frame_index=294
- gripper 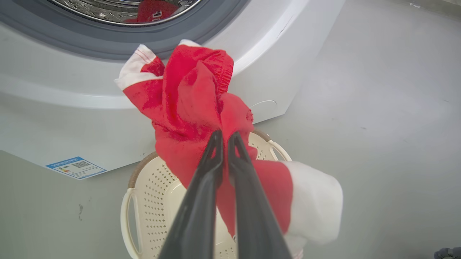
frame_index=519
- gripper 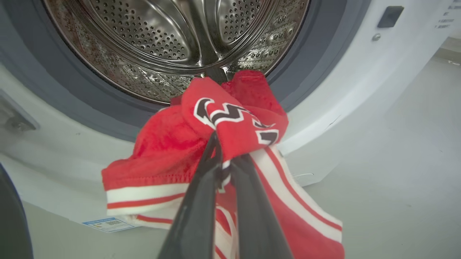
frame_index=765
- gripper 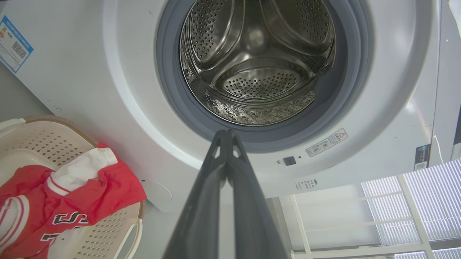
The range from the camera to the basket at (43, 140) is 34.9 centimetres.
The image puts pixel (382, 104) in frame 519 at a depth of 27.6 centimetres.
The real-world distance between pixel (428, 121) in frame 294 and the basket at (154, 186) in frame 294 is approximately 90.6 centimetres.
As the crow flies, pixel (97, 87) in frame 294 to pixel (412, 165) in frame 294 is 80.3 centimetres.
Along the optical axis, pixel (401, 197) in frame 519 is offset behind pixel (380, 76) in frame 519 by 28.4 centimetres.
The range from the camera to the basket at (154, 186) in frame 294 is 39.9 centimetres.
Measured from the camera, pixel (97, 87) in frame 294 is 27.1 centimetres away.
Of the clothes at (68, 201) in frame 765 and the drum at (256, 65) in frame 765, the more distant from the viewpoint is the drum.
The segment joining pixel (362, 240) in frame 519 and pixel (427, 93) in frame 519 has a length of 89.8 centimetres.
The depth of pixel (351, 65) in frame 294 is 75.6 centimetres.
